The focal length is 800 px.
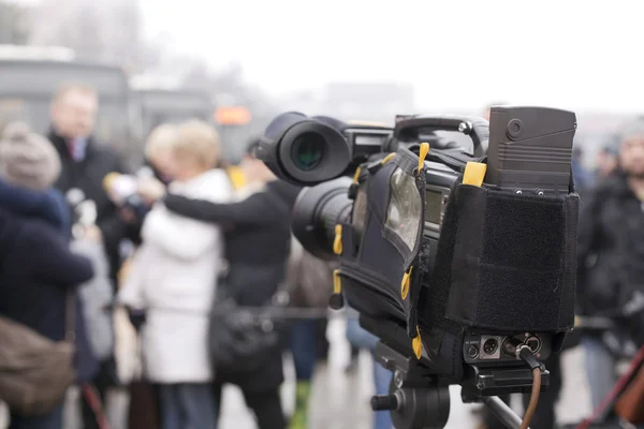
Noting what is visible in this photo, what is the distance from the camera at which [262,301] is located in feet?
11.8

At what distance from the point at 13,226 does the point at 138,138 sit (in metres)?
7.39

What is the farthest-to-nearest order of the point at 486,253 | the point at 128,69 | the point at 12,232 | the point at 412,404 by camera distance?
the point at 128,69
the point at 12,232
the point at 412,404
the point at 486,253

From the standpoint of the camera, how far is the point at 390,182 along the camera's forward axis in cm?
153

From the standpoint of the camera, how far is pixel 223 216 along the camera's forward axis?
3486mm

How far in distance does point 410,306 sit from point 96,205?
3.54 meters

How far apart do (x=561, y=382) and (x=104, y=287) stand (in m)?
2.29

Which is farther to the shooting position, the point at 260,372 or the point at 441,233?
the point at 260,372

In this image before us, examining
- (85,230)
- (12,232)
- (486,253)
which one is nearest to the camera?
(486,253)

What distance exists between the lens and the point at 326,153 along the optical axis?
1.83 meters

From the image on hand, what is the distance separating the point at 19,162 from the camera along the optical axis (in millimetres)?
3305

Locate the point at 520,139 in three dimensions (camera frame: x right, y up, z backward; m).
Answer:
(0.31, 0.12, -1.26)

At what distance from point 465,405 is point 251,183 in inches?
97.1

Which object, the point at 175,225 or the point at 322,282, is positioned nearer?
the point at 175,225

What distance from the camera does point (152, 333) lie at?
11.7 ft

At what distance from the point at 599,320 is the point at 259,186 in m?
1.76

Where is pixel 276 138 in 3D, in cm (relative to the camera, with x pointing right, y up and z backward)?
(-10, 17, -181)

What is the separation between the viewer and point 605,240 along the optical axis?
154 inches

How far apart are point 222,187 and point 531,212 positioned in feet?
8.32

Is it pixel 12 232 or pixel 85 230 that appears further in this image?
pixel 85 230

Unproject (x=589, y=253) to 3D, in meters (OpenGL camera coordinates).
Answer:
(1.33, -0.19, -3.95)

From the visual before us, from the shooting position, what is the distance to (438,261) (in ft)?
4.44

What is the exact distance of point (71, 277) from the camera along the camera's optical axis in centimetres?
335
